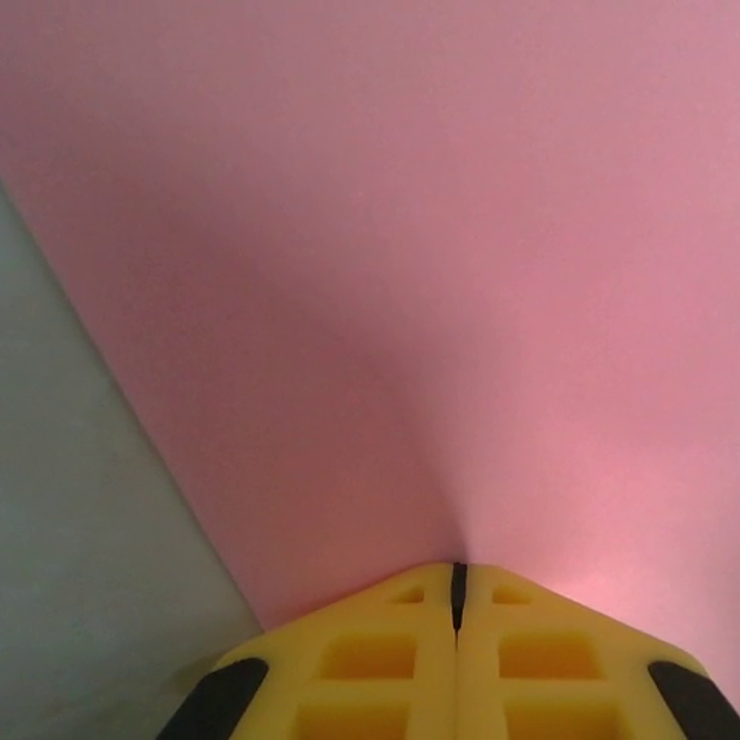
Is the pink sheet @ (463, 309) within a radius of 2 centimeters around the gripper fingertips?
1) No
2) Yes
1
